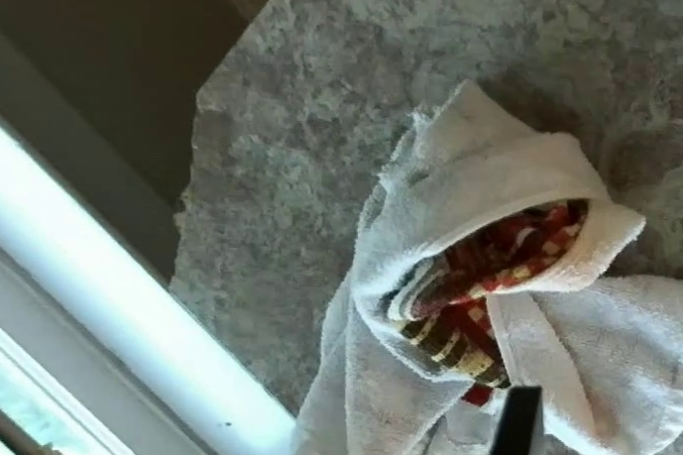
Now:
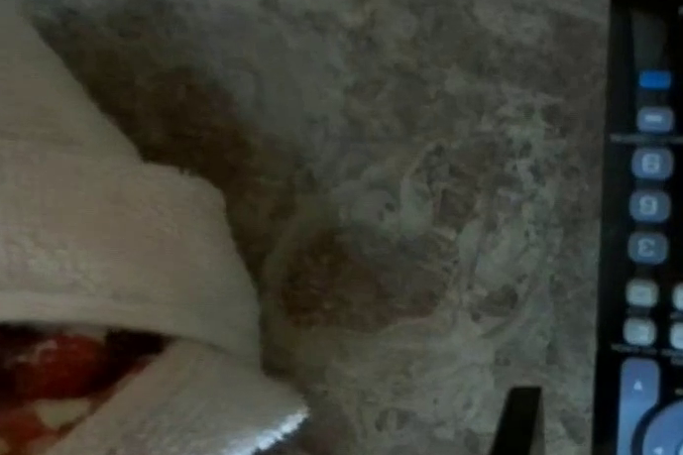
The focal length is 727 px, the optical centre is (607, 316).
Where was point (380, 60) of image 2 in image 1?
[623, 50]
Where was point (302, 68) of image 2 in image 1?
[589, 68]
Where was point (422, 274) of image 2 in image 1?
[672, 145]
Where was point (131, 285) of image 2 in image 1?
[568, 182]
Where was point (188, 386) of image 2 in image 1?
[601, 215]
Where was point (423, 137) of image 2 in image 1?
[653, 78]
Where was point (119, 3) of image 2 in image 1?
[504, 70]
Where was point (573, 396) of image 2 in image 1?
out of view
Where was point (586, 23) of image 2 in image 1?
out of view
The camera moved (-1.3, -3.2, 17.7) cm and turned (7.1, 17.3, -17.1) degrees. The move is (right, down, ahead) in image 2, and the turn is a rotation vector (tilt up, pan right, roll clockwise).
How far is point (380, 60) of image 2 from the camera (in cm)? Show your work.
In image 1: (623, 50)
Lens distortion: small
With the camera's turn undone = (623, 50) rotated by (-7.1, -17.3, 17.1) degrees = (470, 126)
Parallax in x = 470 − 380 = 90 px
Pixels from centre = 470 − 607 = -137 px
Depth = (focal length × move right − pixels from centre × move ahead) / parallax = (727 × (-1.3) − (-137) × 17.7) / 90 = (-945.1 − (-2424.9)) / 90 = 1479.8 / 90 = 16.4 cm
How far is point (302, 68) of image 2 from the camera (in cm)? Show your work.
In image 1: (589, 68)
Lens distortion: small
With the camera's turn undone = (589, 68) rotated by (-7.1, -17.3, 17.1) degrees = (431, 130)
Parallax in x = 431 − 302 = 129 px
Pixels from centre = 431 − 607 = -176 px
Depth = (focal length × move right − pixels from centre × move ahead) / parallax = (727 × (-1.3) − (-176) × 17.7) / 129 = (-945.1 − (-3115.2)) / 129 = 2170.1 / 129 = 16.8 cm
